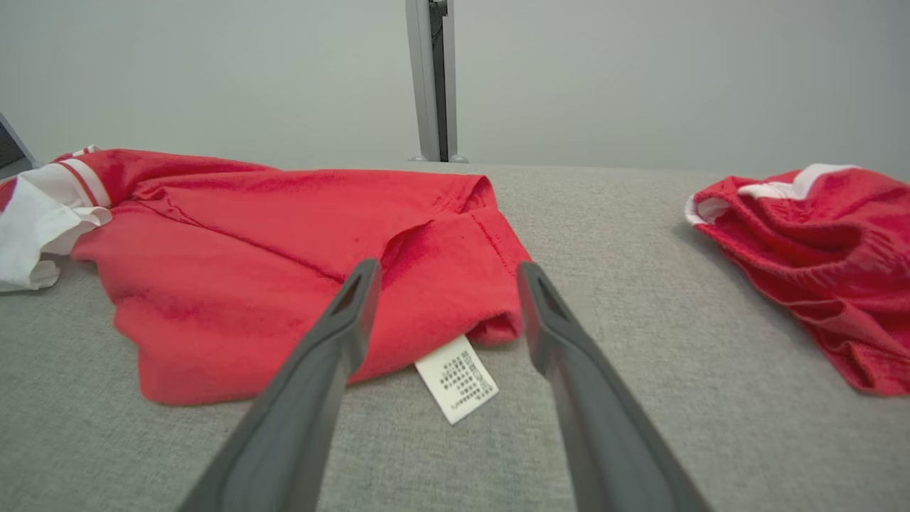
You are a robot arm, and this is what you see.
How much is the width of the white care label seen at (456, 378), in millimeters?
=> 25 mm
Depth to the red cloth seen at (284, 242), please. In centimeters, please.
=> 21 cm
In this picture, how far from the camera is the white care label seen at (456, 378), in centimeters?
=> 15 cm
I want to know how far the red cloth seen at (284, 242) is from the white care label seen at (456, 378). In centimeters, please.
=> 13 cm
